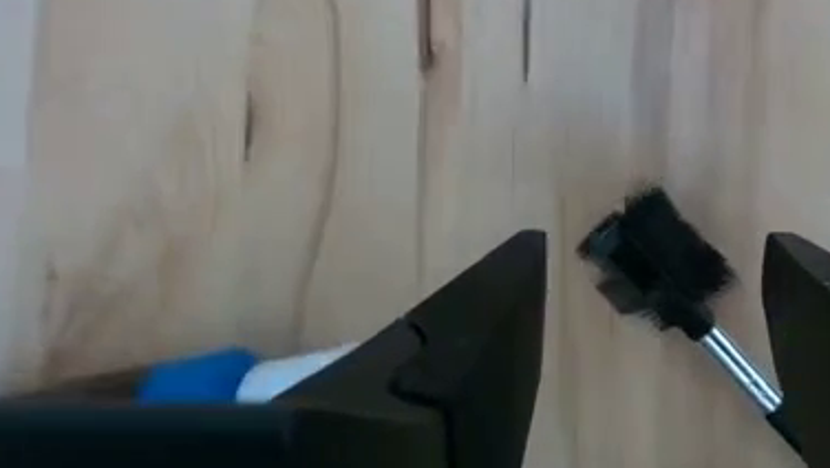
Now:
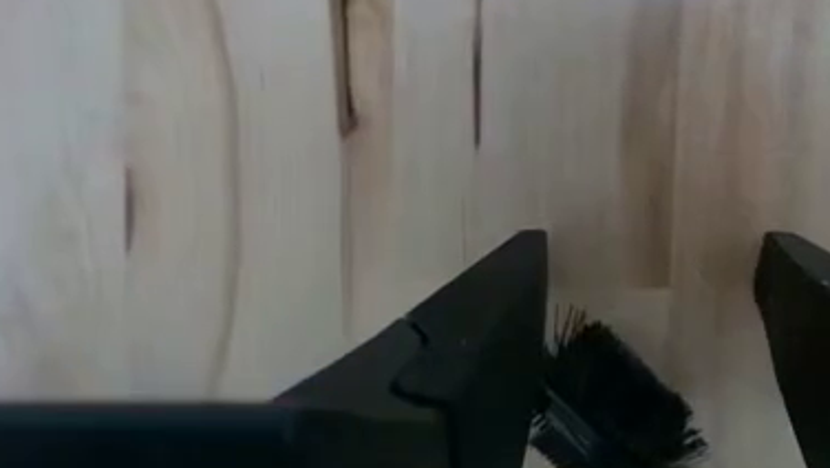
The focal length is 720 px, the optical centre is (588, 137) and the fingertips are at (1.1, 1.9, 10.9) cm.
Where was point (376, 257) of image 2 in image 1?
[445, 163]
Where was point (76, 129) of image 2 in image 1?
[208, 63]
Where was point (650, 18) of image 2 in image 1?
out of view
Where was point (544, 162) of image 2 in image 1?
[574, 94]
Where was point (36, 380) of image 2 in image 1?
[160, 267]
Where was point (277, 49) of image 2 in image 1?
[374, 7]
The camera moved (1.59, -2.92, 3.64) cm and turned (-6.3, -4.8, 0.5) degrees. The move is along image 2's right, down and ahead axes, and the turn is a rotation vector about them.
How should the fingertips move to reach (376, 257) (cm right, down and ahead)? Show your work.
In image 1: (445, 163)
Lens distortion: small
Corrected for the turn = (445, 163) rotated by (6.3, 4.8, -0.5) degrees = (507, 85)
Parallax in y = 85 − 257 = -172 px
Pixels from centre = 85 − 137 = -52 px
Depth = (focal length × move down − pixels from centre × move ahead) / parallax = (720 × (-2.92) − (-52) × 3.64) / (-172) = (-2102.4 − (-189.28)) / (-172) = -1913.12 / (-172) = 11.1 cm
Right of the camera = (x − centre x) × depth / focal length = (376 − 588) × 11.1 / 720 = -3.3 cm
Down from the camera = (y − centre y) × depth / focal length = (257 − 137) × 11.1 / 720 = 1.9 cm
Offset = (right, down, depth) − fingertips = (-3.3, 1.9, 11.1) − (1.1, 1.9, 10.9) = (-4.4, 0.0, 0.2) cm
Between the fingers? maybe
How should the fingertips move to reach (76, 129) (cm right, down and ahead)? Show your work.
In image 1: (208, 63)
Lens distortion: small
Corrected for the turn = (208, 63) rotated by (6.3, 4.8, -0.5) degrees = (276, -11)
Parallax in x = 276 − 76 = 200 px
Pixels from centre = 276 − 588 = -312 px
Depth = (focal length × move right − pixels from centre × move ahead) / parallax = (720 × 1.59 − (-312) × 3.64) / 200 = (1144.8 − (-1135.68)) / 200 = 2280.48 / 200 = 11.4 cm
Right of the camera = (x − centre x) × depth / focal length = (76 − 588) × 11.4 / 720 = -8.1 cm
Down from the camera = (y − centre y) × depth / focal length = (129 − 137) × 11.4 / 720 = -0.1 cm
Offset = (right, down, depth) − fingertips = (-8.1, -0.1, 11.4) − (1.1, 1.9, 10.9) = (-9.2, -2.0, 0.5) cm
Between the fingers? no
